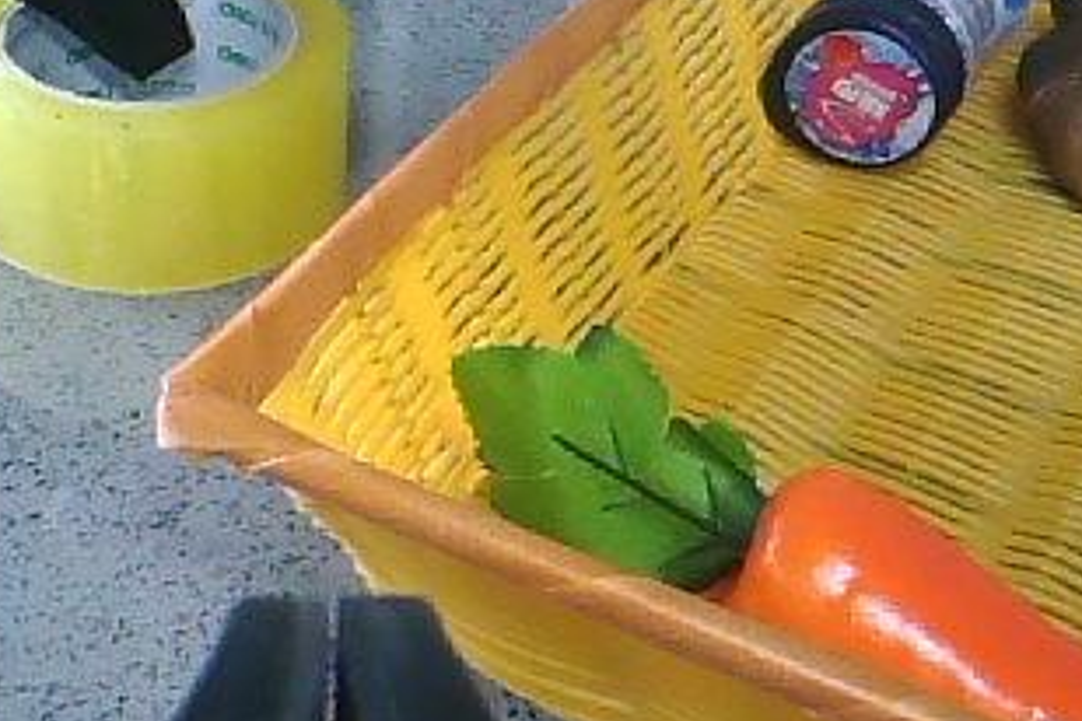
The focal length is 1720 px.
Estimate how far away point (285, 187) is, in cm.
45.7
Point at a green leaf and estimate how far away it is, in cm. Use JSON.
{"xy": [593, 463], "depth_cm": 32.2}
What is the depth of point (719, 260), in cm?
45.0
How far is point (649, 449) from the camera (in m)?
0.327
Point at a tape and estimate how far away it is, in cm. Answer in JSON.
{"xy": [187, 176], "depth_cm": 43.6}
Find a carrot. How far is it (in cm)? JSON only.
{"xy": [849, 568], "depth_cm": 30.1}
